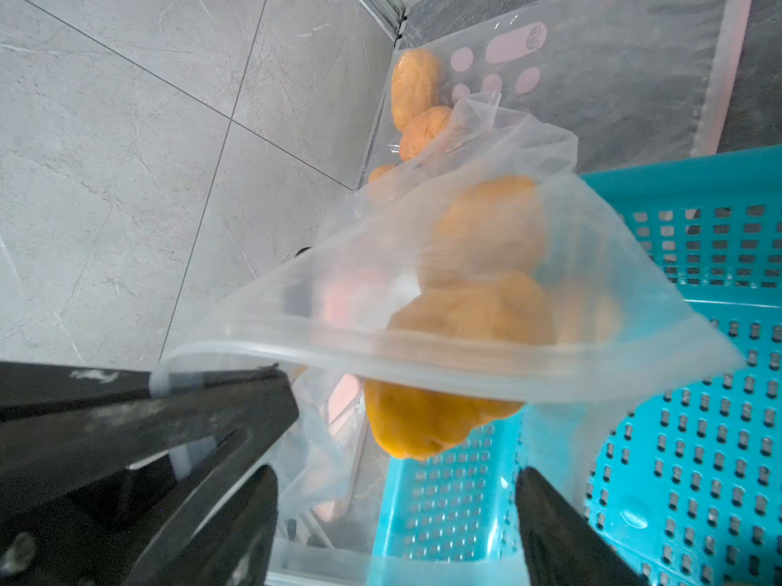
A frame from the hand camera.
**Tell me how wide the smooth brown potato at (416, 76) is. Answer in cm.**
5.8 cm

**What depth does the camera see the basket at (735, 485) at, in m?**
0.190 m

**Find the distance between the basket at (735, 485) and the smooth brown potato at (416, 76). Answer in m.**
0.431 m

